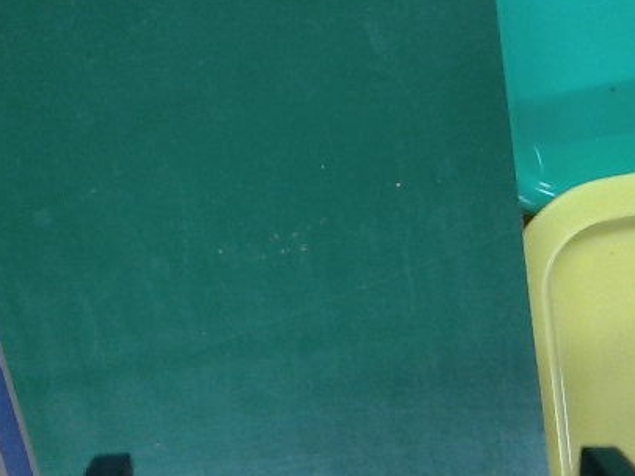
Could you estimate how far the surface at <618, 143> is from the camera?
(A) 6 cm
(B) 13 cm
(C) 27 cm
(C)
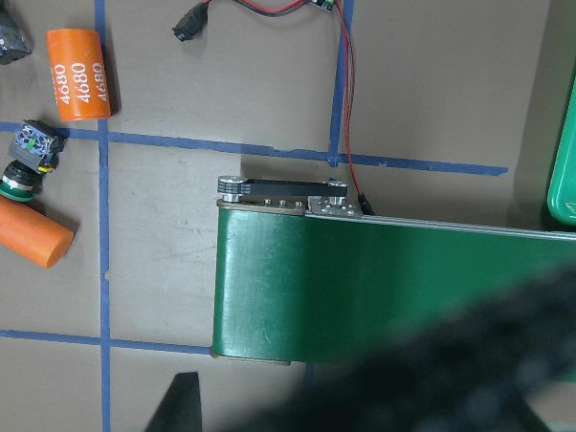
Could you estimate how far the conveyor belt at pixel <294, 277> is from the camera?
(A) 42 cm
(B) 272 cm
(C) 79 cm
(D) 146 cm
(A)
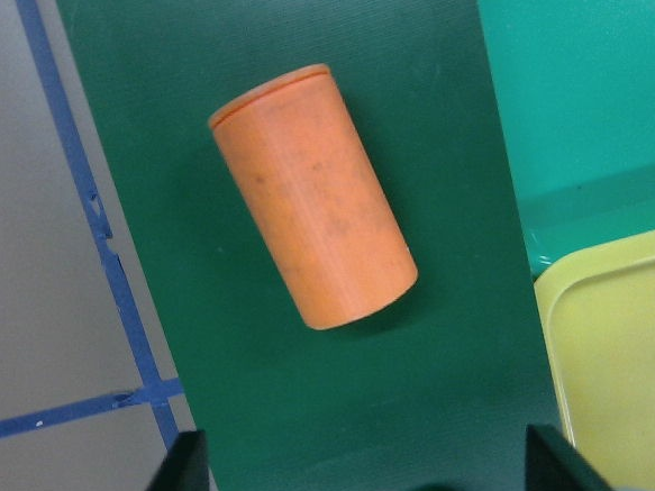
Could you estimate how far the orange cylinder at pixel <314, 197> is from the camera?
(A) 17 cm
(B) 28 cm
(A)
